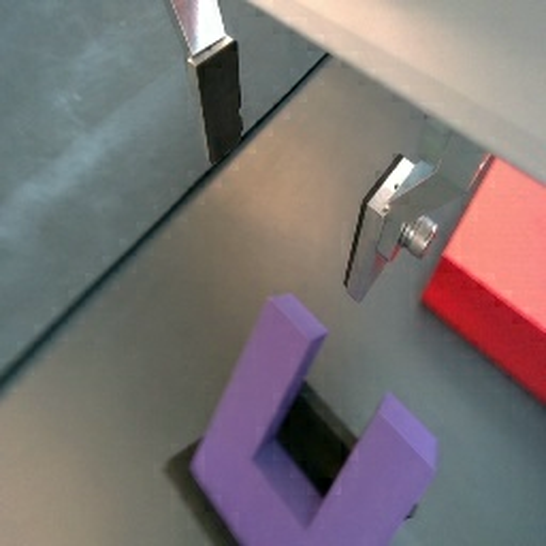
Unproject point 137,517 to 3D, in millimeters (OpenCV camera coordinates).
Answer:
(-87, 124, 223)

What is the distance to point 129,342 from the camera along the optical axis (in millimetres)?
275

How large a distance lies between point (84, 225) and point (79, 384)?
102mm

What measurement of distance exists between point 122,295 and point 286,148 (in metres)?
0.201

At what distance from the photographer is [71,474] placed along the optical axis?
235mm

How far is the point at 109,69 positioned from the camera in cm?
29.7

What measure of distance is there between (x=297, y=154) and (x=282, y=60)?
0.319 feet

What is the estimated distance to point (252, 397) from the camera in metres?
0.185

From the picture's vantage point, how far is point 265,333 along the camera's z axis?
0.596 ft

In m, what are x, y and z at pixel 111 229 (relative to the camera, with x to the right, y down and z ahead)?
(-0.139, -0.029, 0.297)

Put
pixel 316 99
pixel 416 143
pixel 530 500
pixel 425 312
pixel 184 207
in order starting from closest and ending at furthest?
pixel 530 500 → pixel 425 312 → pixel 184 207 → pixel 416 143 → pixel 316 99

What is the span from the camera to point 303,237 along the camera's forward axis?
1.024ft

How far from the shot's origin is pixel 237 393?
0.621 ft

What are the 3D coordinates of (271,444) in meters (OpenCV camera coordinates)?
(0.003, 0.080, 0.205)

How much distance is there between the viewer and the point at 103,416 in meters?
0.251

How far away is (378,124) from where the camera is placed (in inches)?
14.67

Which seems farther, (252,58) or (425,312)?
(252,58)

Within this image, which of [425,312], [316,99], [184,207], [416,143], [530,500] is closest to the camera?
[530,500]

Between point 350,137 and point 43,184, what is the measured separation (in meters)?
0.298

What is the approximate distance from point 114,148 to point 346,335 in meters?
0.239

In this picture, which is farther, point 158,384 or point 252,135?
point 252,135

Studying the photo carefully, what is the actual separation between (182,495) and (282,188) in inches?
8.92

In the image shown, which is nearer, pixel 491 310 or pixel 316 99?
pixel 491 310
